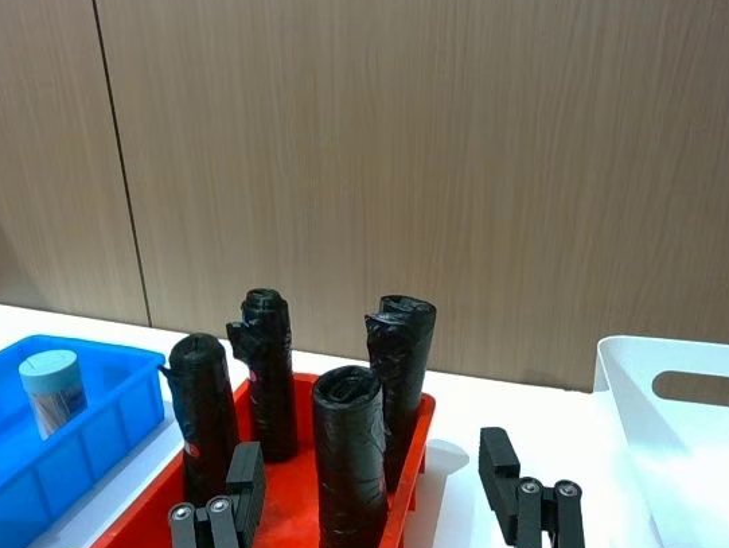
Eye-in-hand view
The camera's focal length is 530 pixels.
- the spot at (338,245) depth value: 24.7 inches
- the spot at (603,191) camera range: 20.5 inches
- lens-to-spot at (154,368) distance: 20.5 inches
- the spot at (456,509) camera range: 17.1 inches
- camera-to-spot at (229,238) distance: 26.3 inches
- depth to the spot at (202,178): 25.6 inches
- the spot at (599,337) distance from viewpoint: 22.4 inches
- dist the spot at (456,509) to the spot at (202,178): 18.5 inches
